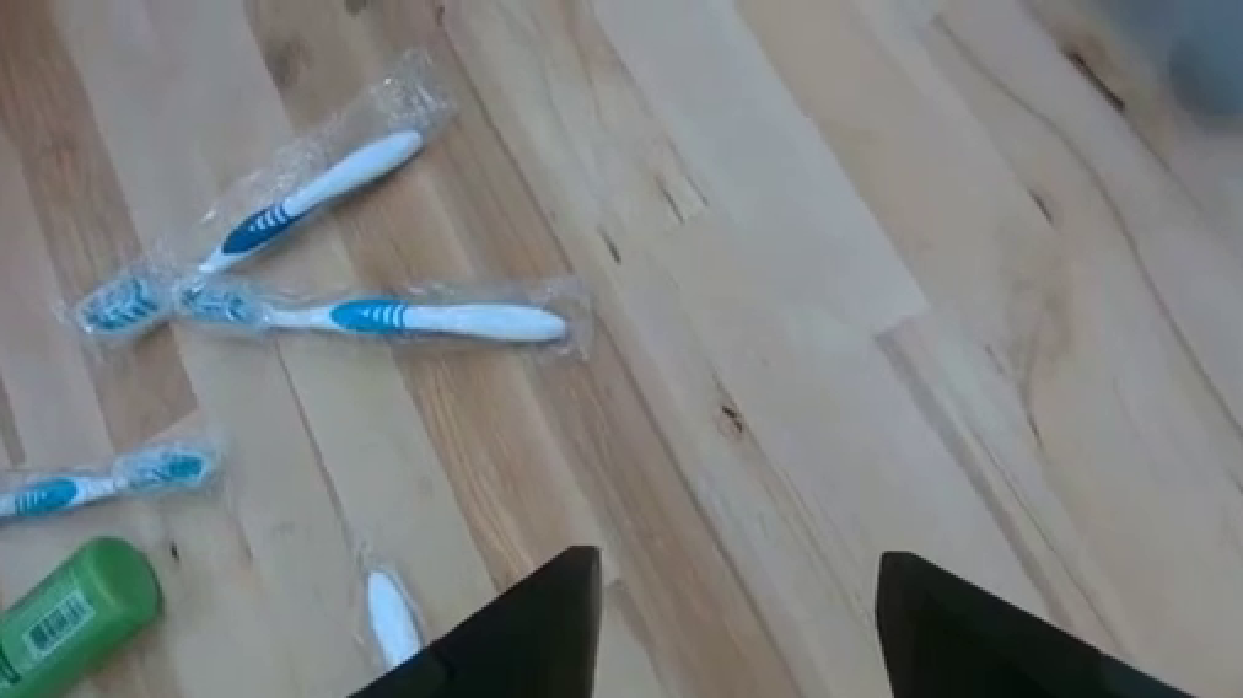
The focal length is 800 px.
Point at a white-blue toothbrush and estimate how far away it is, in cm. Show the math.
Location: (126, 308)
Edge pixels: (85, 330), (418, 151)
Span in the image = sqrt((418 - 85)^2 + (330 - 151)^2) = 378 px
Physical span: about 15.8 cm
Depth = focal length * physical span / span in the image = 800 * 15.8 / 378 = 33.4 cm
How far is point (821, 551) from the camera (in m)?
0.254
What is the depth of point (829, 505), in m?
0.255
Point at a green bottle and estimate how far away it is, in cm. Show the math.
Location: (92, 603)
Edge pixels: (12, 608), (72, 683)
Span in the image = sqrt((72 - 12)^2 + (683 - 608)^2) = 96 px
Physical span: about 3.6 cm
Depth = focal length * physical span / span in the image = 800 * 3.6 / 96 = 30.0 cm
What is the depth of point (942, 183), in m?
0.260
